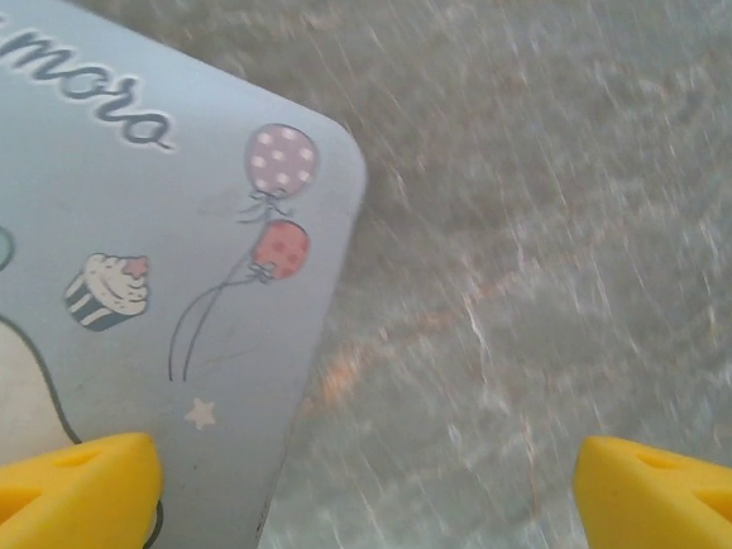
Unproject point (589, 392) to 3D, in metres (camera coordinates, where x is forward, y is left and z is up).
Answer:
(0.220, -0.099, -0.052)

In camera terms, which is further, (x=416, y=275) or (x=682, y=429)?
(x=682, y=429)

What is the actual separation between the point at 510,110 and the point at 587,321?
0.334 feet

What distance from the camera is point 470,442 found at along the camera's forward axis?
0.651 ft

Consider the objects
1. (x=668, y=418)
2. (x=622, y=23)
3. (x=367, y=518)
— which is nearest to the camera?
(x=367, y=518)

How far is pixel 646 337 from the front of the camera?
23.5 cm

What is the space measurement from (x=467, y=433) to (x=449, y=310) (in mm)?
49

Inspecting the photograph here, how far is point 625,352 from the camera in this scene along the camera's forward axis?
0.230 m

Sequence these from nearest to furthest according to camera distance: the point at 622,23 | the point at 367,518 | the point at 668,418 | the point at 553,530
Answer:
the point at 367,518 → the point at 553,530 → the point at 668,418 → the point at 622,23

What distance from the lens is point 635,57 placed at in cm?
25.7

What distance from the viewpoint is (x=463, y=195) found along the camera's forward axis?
0.212 m

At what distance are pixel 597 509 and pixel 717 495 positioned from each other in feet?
0.070

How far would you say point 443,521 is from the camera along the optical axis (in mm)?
190

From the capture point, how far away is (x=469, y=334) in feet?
0.670

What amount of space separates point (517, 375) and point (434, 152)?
100 mm

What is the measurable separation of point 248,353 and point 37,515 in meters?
0.046

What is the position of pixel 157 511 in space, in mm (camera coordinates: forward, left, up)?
(95, 40, -46)

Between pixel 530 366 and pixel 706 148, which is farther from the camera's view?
pixel 706 148

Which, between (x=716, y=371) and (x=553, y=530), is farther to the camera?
(x=716, y=371)

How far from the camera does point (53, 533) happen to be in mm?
64

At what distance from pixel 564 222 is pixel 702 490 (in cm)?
17.2

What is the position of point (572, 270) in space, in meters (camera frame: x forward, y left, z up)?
(0.226, -0.093, 0.002)

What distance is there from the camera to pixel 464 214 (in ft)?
0.692
